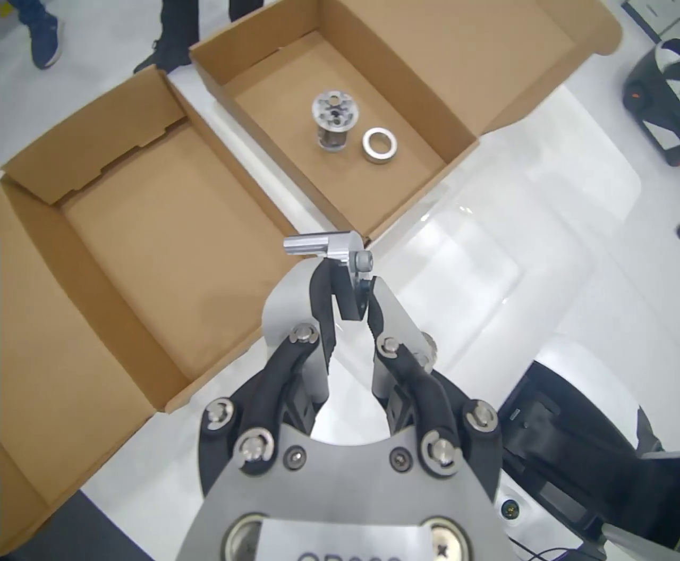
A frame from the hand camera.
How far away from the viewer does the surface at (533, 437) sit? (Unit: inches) Approximately 23.6 inches.
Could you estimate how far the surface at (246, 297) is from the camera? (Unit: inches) Roughly 12.9 inches.
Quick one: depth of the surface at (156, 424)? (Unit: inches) It's roughly 11.5 inches from the lens.
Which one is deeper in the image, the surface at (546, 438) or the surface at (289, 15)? The surface at (546, 438) is more distant.
